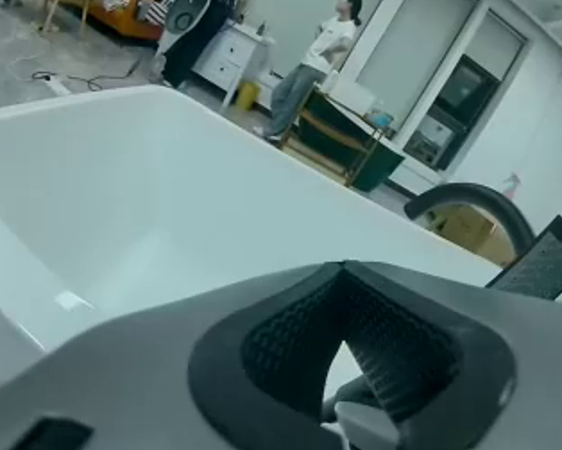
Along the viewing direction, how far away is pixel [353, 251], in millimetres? 894
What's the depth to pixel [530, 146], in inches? 94.5
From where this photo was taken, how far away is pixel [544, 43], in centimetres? 172.4
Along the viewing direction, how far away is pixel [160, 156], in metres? 0.829
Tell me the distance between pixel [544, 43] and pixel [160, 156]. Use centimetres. 398.5
